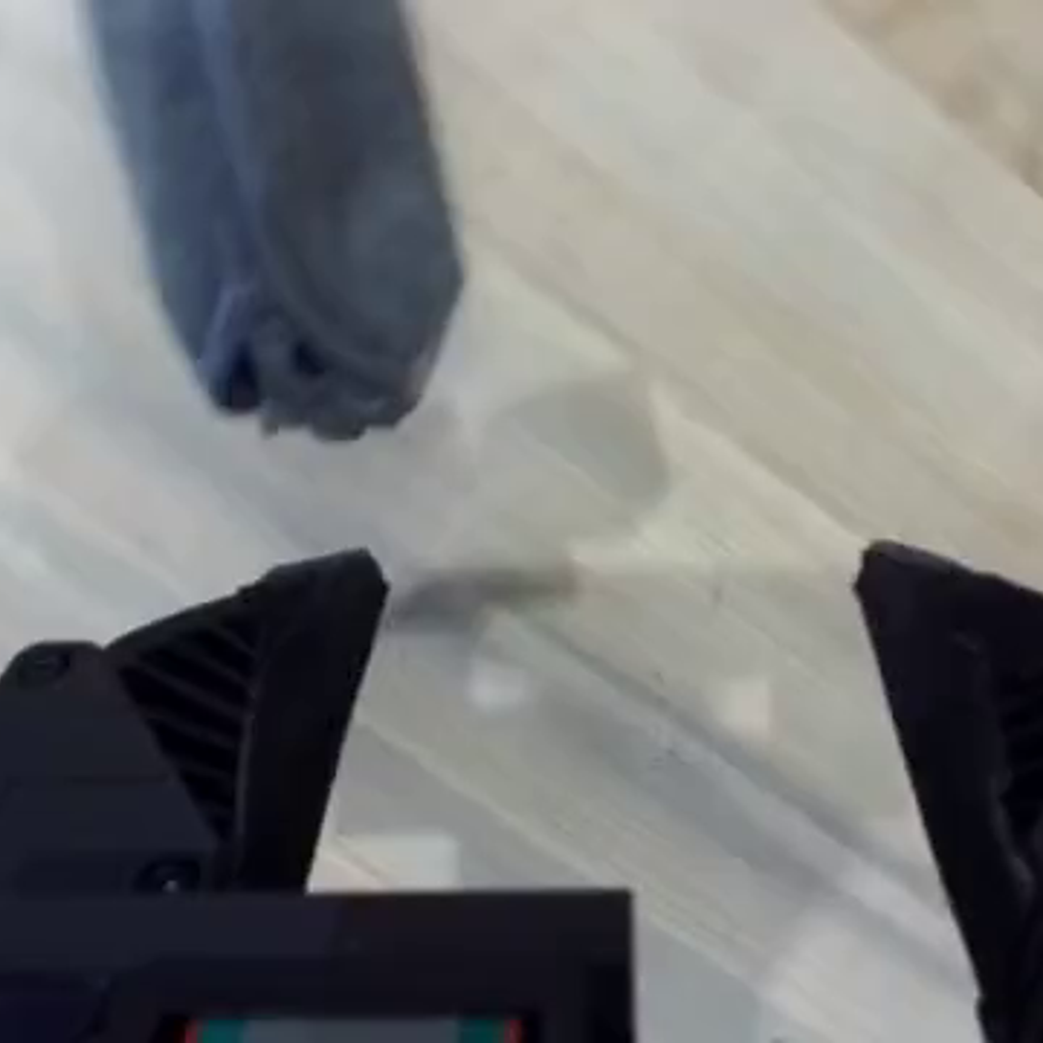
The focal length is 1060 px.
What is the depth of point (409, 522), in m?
0.342
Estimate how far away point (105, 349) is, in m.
0.329
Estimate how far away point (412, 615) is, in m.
0.341
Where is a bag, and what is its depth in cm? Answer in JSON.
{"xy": [294, 212], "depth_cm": 27.6}
